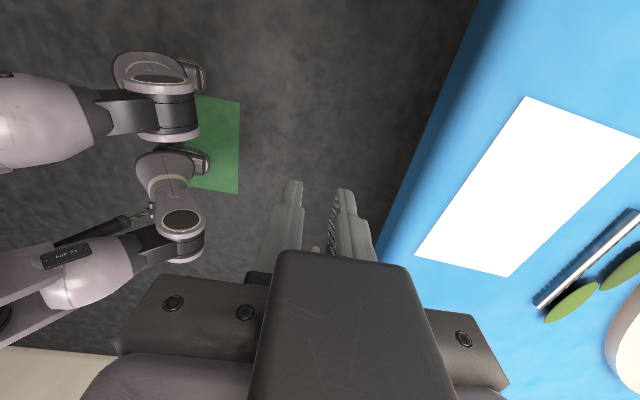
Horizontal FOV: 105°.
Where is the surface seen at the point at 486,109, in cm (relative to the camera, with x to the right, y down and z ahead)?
(10.5, -5.7, 15.6)

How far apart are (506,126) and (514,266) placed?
14.2 cm

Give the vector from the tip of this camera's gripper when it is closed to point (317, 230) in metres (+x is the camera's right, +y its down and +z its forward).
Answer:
(-0.009, 0.138, 0.977)

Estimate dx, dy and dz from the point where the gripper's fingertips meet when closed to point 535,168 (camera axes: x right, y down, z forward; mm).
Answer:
(156, -24, 17)

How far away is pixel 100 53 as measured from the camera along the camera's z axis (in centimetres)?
76.3

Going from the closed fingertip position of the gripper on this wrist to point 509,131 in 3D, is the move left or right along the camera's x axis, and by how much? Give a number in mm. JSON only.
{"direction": "right", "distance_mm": 126}

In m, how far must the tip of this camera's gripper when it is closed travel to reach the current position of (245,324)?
0.10

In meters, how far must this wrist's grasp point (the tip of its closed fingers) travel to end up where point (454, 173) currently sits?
0.10

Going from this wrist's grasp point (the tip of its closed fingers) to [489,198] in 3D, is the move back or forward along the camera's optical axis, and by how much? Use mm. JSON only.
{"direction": "forward", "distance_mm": 31}

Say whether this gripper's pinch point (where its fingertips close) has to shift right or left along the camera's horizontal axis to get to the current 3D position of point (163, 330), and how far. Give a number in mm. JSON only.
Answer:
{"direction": "left", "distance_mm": 33}

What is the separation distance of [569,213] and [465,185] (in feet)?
0.31

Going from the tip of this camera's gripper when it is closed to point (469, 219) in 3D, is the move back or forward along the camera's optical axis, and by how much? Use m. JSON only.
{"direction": "forward", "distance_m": 0.042}

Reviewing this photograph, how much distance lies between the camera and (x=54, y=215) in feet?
3.60

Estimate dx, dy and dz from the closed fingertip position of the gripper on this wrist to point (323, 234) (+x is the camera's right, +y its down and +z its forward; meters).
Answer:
(0.019, 0.158, 0.990)

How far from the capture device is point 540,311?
269mm

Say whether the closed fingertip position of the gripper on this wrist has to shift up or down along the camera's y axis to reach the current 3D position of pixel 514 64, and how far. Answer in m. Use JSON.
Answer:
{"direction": "up", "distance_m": 0.080}

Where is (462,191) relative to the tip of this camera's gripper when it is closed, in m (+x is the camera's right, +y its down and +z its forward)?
(0.110, -0.008, 0.028)

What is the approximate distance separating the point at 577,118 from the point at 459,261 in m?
0.13

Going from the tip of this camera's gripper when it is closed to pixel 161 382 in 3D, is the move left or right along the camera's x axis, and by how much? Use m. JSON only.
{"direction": "left", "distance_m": 0.028}

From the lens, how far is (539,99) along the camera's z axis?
0.502 feet
